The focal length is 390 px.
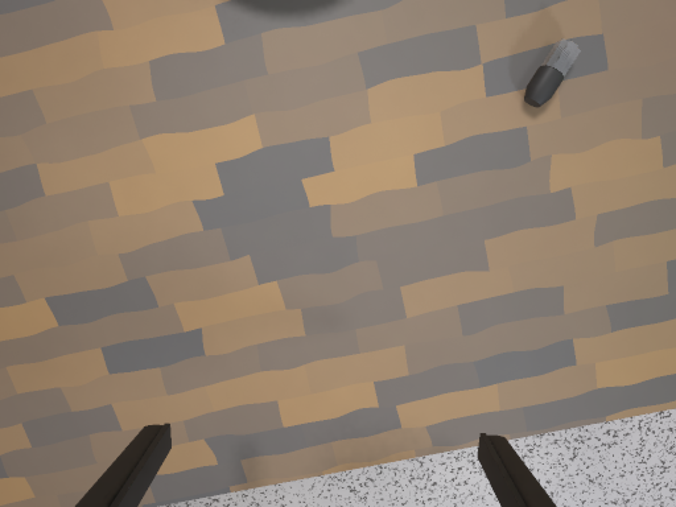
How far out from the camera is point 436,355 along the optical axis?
251 mm

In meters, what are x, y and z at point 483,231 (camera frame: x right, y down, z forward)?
(0.086, -0.013, 0.234)

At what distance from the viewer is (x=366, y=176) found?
0.227 meters

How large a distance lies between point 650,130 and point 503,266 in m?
0.109

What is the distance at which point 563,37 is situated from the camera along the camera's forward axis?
8.32 inches

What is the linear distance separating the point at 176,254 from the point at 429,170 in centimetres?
15.7

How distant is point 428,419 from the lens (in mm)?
260

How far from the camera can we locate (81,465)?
10.51 inches

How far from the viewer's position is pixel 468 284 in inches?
9.47

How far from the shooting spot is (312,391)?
10.06 inches

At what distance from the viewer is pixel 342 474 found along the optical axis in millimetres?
1106

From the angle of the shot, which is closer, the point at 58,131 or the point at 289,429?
the point at 58,131

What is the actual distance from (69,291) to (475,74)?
0.882ft

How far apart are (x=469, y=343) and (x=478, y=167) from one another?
10.9cm

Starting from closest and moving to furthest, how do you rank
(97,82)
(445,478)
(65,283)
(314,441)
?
1. (97,82)
2. (65,283)
3. (314,441)
4. (445,478)

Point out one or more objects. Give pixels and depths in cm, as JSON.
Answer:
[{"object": "plug", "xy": [551, 73], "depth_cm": 20.3}]

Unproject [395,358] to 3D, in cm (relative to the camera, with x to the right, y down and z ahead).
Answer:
(3.6, 6.7, 25.1)

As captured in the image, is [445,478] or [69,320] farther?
[445,478]
